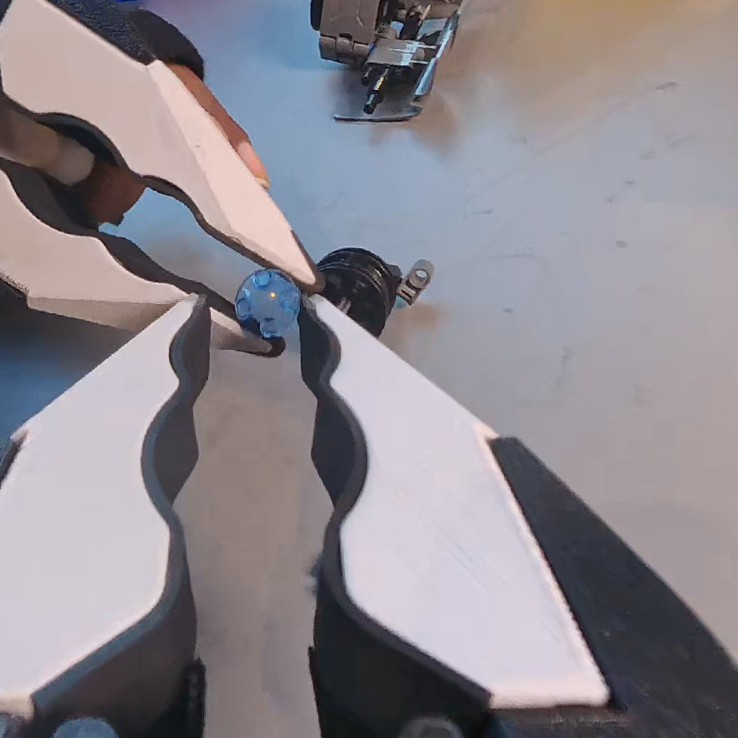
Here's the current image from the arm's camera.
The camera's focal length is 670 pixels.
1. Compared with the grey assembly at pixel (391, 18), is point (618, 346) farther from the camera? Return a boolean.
False
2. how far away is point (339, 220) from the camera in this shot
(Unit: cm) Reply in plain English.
Seen from the camera, point (339, 220) lies at a depth of 27.1 cm.
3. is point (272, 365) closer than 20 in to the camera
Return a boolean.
True
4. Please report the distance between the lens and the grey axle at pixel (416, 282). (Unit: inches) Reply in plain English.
From the viewpoint of this photo, the grey axle at pixel (416, 282) is 9.2 in away.
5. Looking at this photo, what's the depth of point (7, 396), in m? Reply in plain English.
Measured from the camera, point (7, 396) is 0.261 m away.
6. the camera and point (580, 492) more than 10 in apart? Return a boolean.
False
